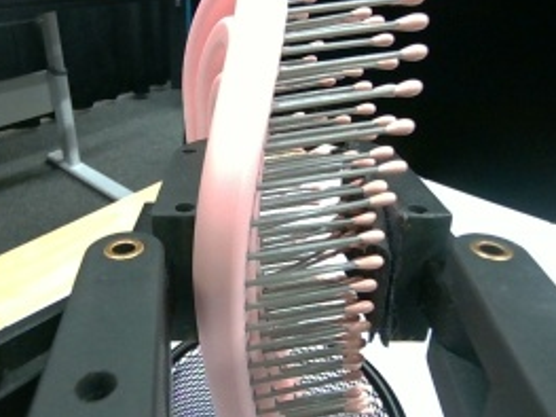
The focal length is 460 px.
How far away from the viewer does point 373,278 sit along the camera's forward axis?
0.300 ft

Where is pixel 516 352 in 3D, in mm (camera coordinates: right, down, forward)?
(30, 18, 59)

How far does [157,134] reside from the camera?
6.846 feet

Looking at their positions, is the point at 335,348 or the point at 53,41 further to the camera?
the point at 53,41

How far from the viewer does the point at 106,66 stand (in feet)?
7.25

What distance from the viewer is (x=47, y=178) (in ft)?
5.57

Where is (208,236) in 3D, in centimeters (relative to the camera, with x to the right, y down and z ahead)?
(-1.2, 0.4, 7.5)

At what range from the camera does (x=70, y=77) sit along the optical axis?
6.874ft

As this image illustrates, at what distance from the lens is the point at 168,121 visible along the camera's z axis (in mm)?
2207

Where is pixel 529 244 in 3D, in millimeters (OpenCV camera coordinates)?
(223, 32, 421)

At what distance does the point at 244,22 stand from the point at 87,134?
2.15 meters

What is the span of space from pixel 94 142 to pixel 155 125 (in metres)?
0.32

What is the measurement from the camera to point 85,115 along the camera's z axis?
2197 mm

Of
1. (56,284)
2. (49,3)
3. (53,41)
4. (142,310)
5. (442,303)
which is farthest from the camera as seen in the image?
(53,41)

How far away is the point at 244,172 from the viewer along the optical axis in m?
0.07

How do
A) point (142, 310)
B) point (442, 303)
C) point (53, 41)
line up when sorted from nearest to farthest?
point (142, 310) < point (442, 303) < point (53, 41)

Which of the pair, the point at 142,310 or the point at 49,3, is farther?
the point at 49,3

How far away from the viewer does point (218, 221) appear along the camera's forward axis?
75 mm

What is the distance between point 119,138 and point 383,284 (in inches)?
82.03

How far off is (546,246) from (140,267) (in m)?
0.43

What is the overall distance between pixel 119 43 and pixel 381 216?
7.897 ft

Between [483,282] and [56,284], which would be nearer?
[483,282]

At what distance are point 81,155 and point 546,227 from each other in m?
1.77
